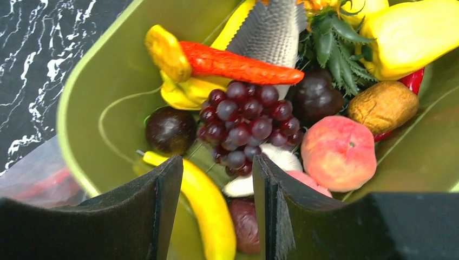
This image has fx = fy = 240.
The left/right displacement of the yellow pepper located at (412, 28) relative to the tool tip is 18.3 cm right.
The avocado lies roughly 13.8 cm from the fingertips.
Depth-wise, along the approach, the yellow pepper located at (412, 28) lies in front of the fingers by 13.0 cm.
